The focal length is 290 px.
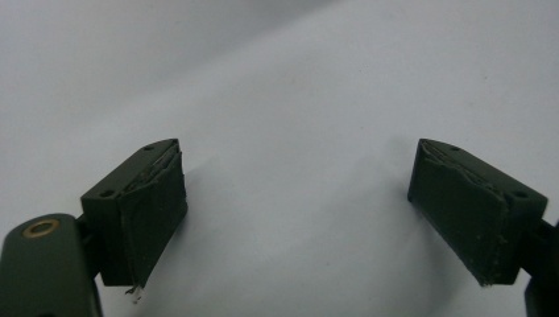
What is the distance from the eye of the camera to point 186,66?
127mm

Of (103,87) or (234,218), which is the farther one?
(103,87)

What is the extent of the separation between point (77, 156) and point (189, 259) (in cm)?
6.0

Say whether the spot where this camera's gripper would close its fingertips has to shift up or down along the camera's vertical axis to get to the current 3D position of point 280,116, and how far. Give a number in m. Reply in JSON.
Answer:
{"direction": "up", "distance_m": 0.019}

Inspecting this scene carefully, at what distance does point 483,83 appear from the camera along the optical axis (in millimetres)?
125

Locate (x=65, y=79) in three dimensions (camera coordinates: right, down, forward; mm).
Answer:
(-94, -34, 124)

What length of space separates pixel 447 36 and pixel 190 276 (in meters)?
0.153

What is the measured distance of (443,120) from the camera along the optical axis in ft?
0.382

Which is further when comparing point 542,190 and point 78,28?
point 78,28

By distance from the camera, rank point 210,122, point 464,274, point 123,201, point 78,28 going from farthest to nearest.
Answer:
point 78,28 → point 210,122 → point 464,274 → point 123,201

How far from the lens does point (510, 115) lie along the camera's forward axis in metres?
0.118

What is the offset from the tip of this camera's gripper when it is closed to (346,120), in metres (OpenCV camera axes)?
(0.017, -0.017, 0.004)

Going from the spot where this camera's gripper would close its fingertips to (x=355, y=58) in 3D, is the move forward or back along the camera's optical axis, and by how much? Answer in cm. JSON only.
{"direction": "forward", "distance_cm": 1.9}

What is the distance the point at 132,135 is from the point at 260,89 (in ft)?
0.180

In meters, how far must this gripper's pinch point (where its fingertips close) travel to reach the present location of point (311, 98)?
0.029

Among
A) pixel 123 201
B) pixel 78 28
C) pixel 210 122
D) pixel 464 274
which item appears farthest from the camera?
pixel 78 28

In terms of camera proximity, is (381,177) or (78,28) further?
(78,28)

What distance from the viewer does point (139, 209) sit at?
0.065 meters

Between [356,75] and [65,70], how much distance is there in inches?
5.09

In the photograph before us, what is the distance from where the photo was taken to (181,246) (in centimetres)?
9.4

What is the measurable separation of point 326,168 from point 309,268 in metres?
0.036

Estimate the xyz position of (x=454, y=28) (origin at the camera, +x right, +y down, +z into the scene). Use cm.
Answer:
(8.6, -6.4, 14.0)

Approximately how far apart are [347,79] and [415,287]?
3.30 inches

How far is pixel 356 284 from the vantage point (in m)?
0.090

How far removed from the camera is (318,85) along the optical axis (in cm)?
12.4

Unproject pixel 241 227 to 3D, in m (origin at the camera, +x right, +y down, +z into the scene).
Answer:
(-0.013, 0.023, 0.097)

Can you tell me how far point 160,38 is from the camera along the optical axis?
135 mm
